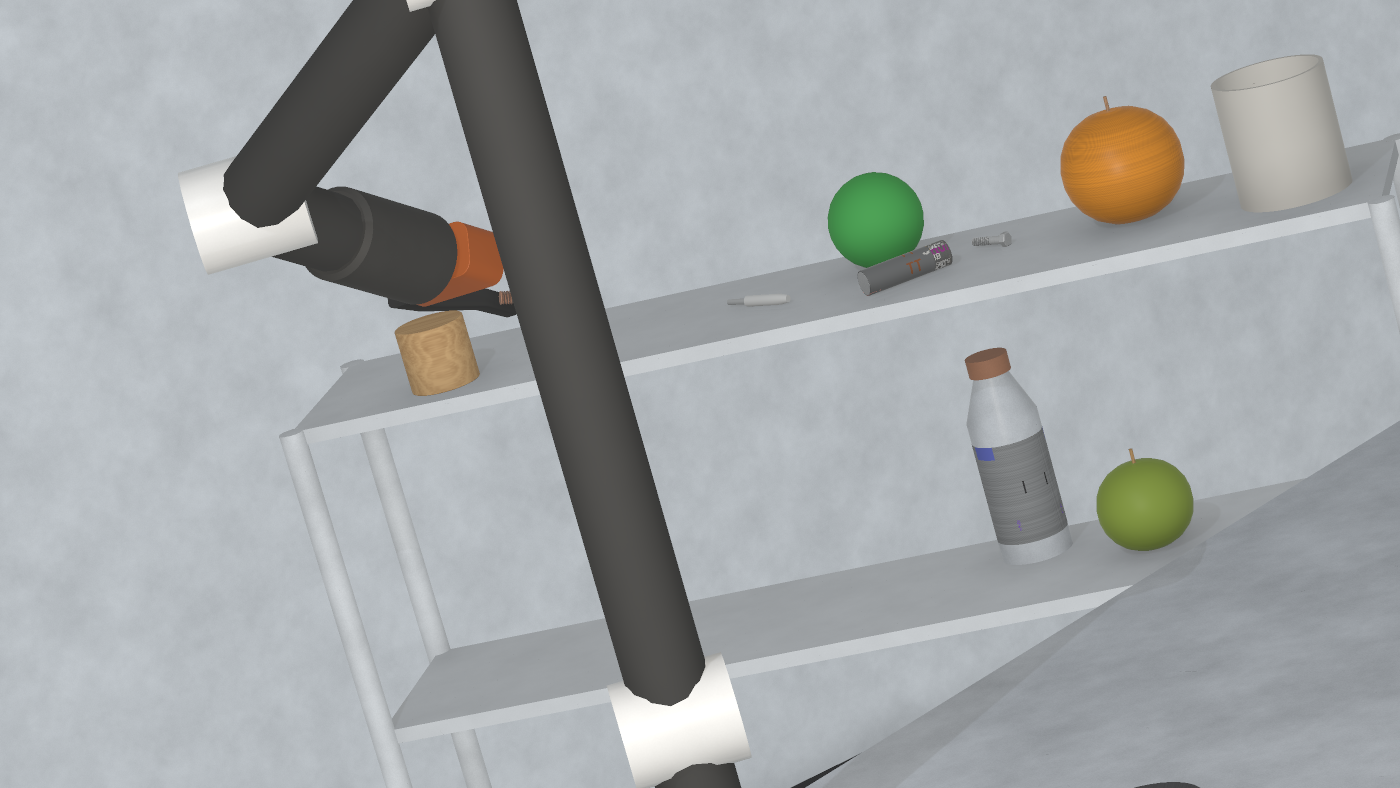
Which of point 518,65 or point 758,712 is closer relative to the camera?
point 518,65

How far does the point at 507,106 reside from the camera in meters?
2.384

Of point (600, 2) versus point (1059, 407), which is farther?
point (1059, 407)

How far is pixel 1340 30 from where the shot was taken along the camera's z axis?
560.4 centimetres

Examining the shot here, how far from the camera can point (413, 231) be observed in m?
2.674

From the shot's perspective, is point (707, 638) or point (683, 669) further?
point (707, 638)

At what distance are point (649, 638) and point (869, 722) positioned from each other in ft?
9.444

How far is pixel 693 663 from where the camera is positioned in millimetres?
2475

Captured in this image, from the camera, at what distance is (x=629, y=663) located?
247.3 centimetres

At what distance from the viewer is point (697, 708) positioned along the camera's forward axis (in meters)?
2.471

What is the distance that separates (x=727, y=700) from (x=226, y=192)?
0.380 metres

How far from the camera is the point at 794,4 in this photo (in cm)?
520.8

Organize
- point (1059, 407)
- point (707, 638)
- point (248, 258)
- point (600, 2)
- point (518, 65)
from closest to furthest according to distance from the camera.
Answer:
point (518, 65) → point (248, 258) → point (707, 638) → point (600, 2) → point (1059, 407)

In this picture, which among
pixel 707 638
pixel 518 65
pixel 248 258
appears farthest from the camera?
pixel 707 638

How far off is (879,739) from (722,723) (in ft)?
9.430

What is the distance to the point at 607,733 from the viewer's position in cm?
514.8

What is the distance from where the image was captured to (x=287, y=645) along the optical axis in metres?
4.940

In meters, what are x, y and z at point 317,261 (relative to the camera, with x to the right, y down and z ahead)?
(-0.204, -0.071, 2.633)

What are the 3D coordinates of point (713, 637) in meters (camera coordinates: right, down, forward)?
(0.010, 0.172, 3.487)

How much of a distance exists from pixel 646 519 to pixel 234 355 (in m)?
2.476

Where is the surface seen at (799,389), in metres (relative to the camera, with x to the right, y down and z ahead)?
(0.106, -0.005, 5.246)

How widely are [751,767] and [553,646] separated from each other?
1697 millimetres
